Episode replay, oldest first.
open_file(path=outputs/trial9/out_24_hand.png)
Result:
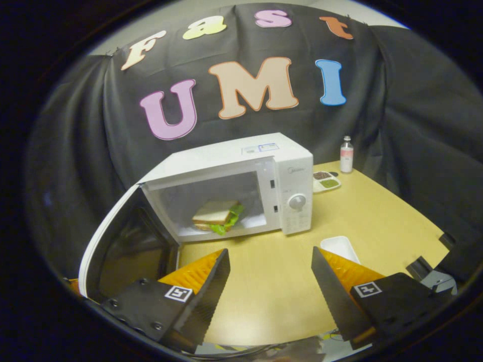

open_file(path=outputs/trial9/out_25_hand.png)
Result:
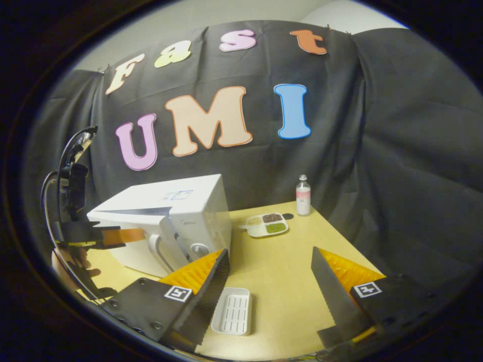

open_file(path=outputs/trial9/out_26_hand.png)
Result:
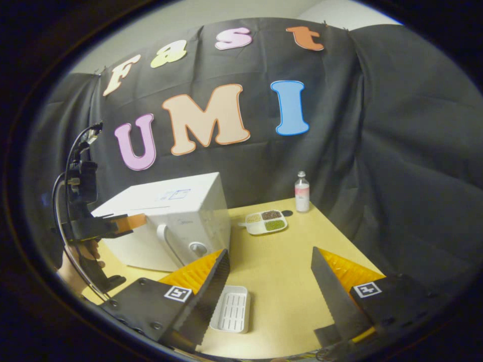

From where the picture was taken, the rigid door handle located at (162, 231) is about 11.5 inches away.
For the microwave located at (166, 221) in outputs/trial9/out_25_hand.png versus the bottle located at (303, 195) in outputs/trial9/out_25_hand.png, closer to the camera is the microwave.
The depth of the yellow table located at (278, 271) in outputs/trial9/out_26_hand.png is 13.9 inches.
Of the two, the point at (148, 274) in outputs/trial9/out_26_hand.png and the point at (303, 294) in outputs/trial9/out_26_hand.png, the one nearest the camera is the point at (303, 294) in outputs/trial9/out_26_hand.png.
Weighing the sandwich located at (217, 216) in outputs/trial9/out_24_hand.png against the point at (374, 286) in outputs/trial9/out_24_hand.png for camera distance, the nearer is the point at (374, 286) in outputs/trial9/out_24_hand.png.
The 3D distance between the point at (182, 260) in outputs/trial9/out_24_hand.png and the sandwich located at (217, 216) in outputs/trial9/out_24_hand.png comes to 7.6 inches.
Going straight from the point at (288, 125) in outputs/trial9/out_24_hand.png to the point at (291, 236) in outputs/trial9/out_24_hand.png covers 21.4 inches.
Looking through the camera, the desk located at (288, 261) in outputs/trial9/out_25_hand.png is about 15.3 inches away.
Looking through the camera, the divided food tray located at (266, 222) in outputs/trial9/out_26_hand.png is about 23.2 inches away.
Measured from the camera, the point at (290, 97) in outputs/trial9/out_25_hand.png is 23.6 inches away.
